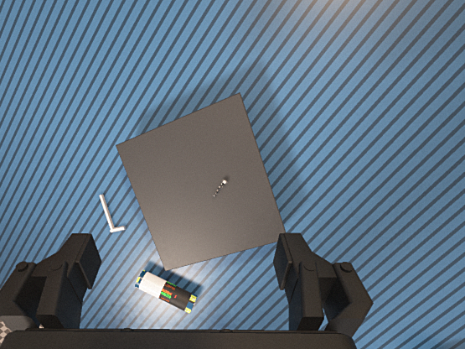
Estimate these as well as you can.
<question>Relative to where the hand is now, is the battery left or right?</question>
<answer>Left.</answer>
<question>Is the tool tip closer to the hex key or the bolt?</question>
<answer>The bolt.</answer>
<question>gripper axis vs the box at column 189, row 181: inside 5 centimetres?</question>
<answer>Yes.</answer>
